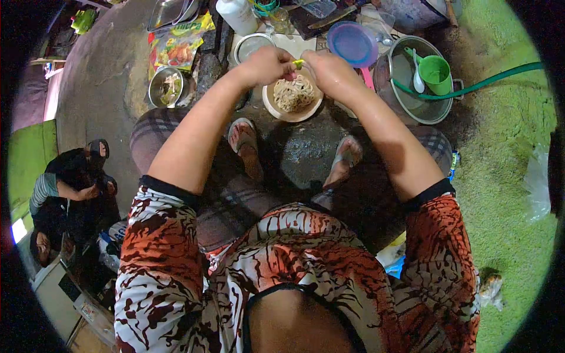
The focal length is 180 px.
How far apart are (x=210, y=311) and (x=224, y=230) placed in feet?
0.723

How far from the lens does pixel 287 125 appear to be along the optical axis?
691 millimetres

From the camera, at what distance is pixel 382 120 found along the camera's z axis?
0.822 feet

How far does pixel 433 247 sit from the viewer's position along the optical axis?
0.166 m

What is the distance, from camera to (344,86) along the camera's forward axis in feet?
0.858

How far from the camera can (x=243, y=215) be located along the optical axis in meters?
0.368

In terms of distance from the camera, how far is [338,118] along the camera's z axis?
70.3 cm

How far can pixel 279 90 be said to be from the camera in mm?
664

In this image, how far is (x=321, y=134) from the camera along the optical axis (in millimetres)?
678

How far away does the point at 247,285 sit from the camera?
175 millimetres

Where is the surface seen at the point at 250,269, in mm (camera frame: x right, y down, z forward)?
(-44, 119, 197)

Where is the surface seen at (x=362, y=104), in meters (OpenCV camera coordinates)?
(0.121, -0.109, 0.258)

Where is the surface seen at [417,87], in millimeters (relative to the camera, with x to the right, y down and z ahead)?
(497, -324, 499)
